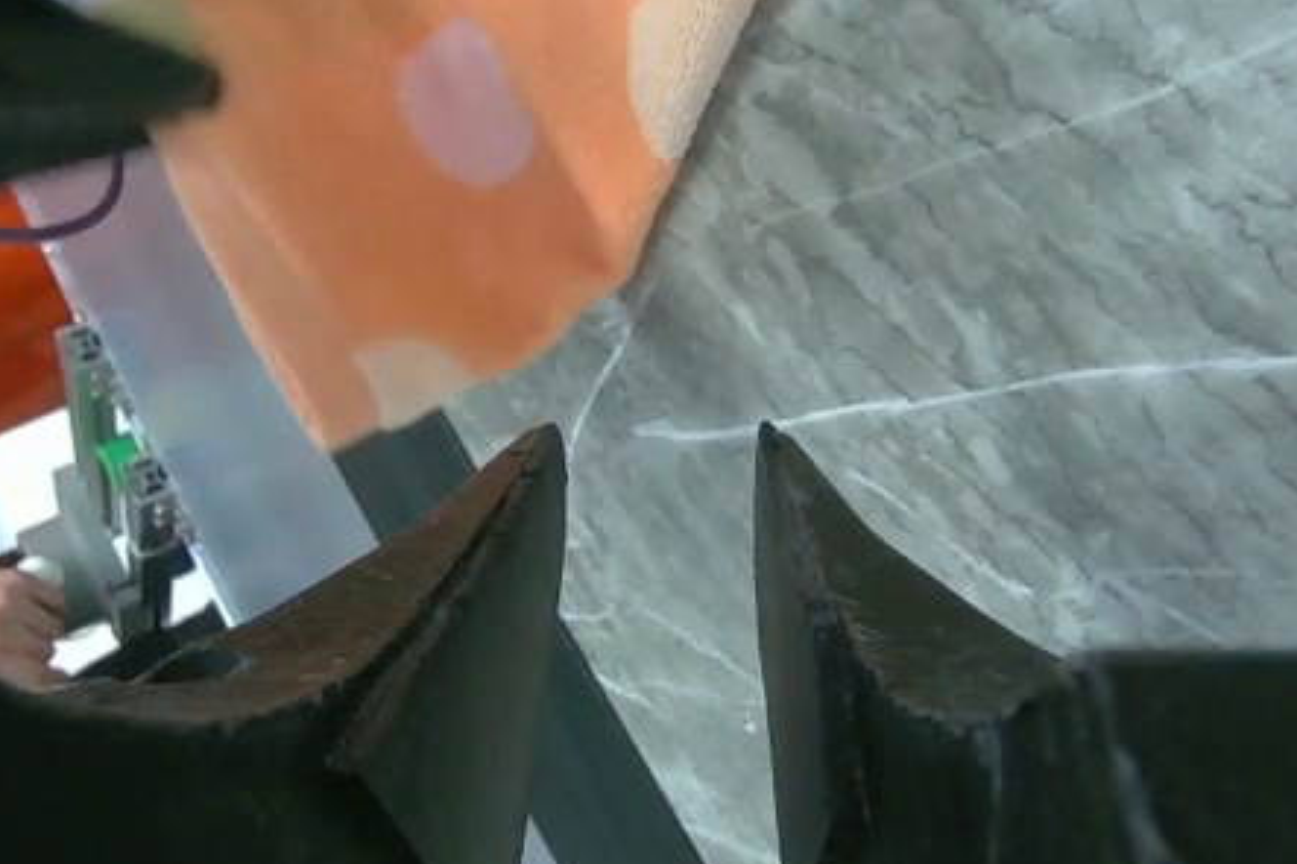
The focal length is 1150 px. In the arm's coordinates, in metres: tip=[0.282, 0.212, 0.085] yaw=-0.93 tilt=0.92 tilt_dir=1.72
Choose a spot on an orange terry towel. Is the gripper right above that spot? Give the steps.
Orange terry towel: at (469, 57)
Spot straight below the gripper: (1004, 291)
Gap right in the image ~ -0.140 m
Gap up in the image ~ 0.015 m
Image right, in the arm's axes = (cos(yaw), sin(yaw)) = (cos(-0.93), sin(-0.93)) = (0.598, -0.802)
Image up, in the arm's axes = (-sin(yaw), cos(yaw)) = (0.802, 0.598)
Move = gap right * image right + gap up * image up = -0.140 * (0.598, -0.802) + 0.015 * (0.802, 0.598) = (-0.072, 0.121) m
Goal = tip + move = (0.282, 0.212) + (-0.072, 0.121) = (0.210, 0.333) m
Length of the move = sqrt((-0.072)**2 + 0.121**2) = 0.141 m
Lined up (within 0.02 m)? 0.141 >= 0.02, so no
